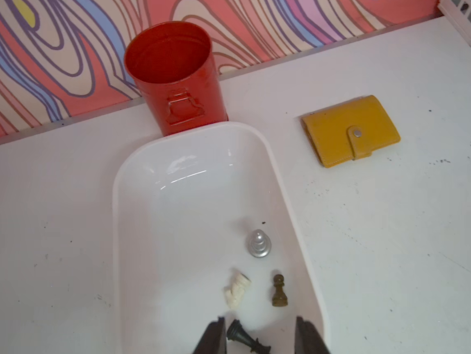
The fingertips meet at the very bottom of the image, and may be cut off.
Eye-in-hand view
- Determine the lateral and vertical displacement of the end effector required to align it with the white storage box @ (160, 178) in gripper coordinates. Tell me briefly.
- Move 115 mm to the left and 56 mm down.
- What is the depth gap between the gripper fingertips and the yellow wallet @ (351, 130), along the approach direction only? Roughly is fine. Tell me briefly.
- Still 275 mm.
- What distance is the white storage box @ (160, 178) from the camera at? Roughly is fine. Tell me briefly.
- Somewhere near 324 mm.
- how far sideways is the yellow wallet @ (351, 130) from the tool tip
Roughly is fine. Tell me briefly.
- 118 mm to the right.
